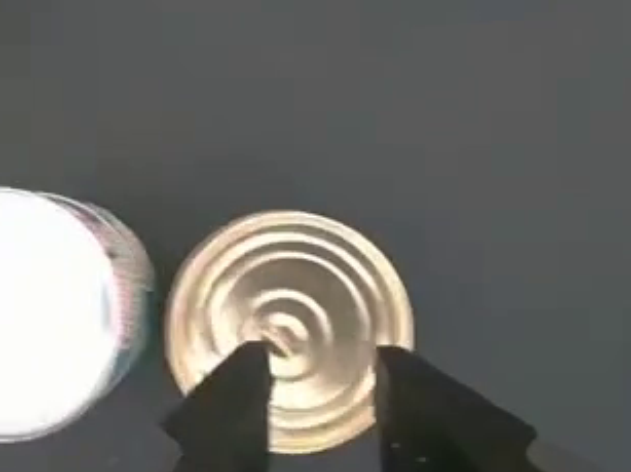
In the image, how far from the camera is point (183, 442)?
0.069 metres

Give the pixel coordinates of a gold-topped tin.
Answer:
(282, 343)

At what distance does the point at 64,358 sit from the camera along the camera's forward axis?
0.213m

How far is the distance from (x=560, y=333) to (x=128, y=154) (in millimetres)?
195

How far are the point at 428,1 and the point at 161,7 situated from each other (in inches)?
4.38

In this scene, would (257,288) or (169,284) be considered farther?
(169,284)

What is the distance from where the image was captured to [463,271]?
0.927 ft

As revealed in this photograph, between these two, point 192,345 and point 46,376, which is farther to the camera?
point 192,345

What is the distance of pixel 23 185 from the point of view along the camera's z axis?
0.907 feet

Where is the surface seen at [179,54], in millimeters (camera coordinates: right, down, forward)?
(-58, -76, 279)

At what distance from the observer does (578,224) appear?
28.4cm

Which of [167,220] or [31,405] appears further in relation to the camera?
[167,220]

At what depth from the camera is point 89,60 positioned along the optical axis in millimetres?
277

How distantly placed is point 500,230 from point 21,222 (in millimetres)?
187

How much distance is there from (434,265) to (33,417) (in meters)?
0.166

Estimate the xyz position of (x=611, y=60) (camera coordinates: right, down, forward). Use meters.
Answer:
(0.120, -0.072, 0.284)

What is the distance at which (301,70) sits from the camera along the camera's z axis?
28.0 cm

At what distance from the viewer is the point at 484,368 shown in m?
0.283
